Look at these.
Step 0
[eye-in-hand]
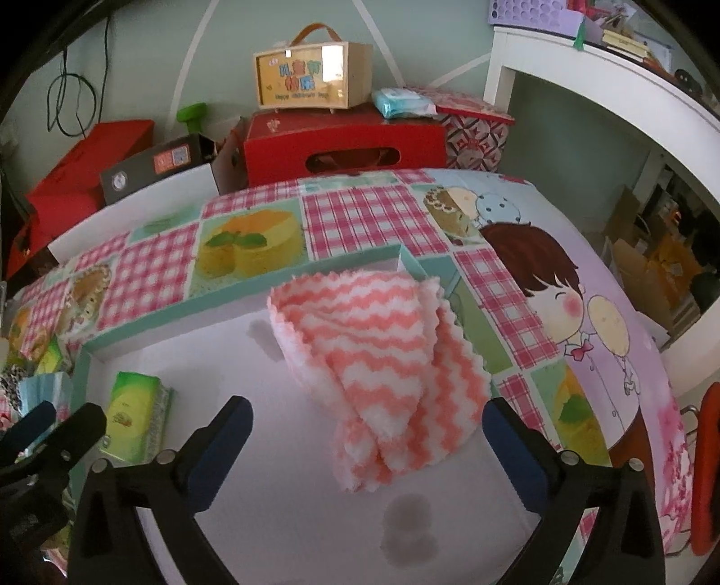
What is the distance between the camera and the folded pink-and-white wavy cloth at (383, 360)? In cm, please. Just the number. 13.1
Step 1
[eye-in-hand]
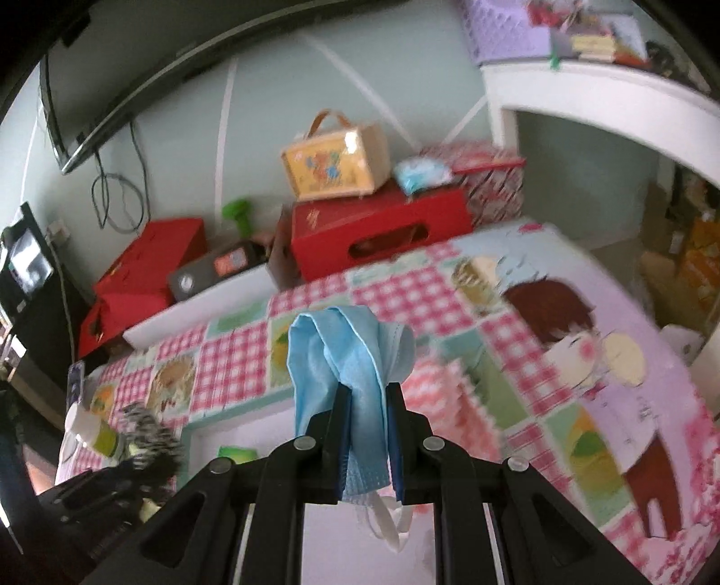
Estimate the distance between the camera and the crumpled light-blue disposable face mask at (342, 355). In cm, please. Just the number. 11.8
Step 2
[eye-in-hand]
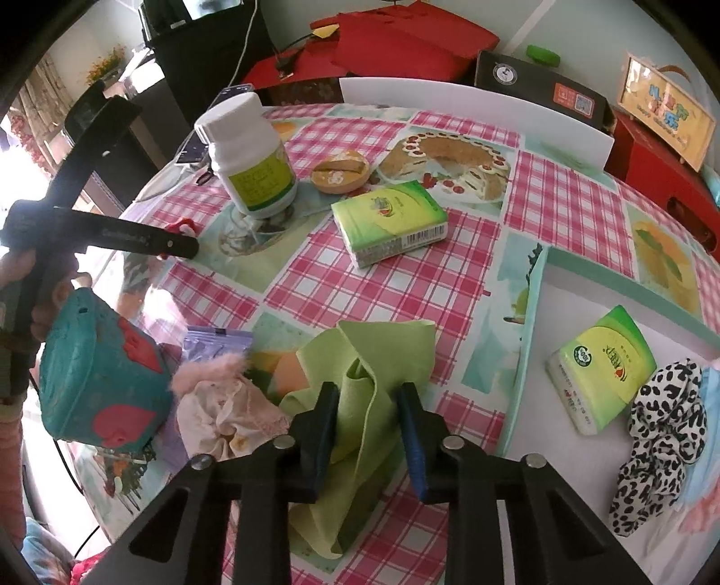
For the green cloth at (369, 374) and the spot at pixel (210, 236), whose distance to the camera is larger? spot at pixel (210, 236)
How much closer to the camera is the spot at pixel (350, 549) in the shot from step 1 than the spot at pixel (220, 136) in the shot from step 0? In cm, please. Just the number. 32.5
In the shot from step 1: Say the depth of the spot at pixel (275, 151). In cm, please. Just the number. 57.3
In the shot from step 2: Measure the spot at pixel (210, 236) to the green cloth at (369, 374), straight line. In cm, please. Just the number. 20.8
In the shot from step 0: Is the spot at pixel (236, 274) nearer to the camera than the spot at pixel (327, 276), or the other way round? spot at pixel (327, 276)
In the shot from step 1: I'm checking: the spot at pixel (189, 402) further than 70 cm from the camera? No
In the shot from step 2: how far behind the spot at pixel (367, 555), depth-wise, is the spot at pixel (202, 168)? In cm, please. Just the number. 19.3
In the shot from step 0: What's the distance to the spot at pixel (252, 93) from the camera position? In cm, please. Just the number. 43.2
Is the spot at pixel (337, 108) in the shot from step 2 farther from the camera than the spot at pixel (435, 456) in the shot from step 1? Yes
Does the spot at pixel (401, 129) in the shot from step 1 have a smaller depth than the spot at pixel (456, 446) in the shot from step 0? No
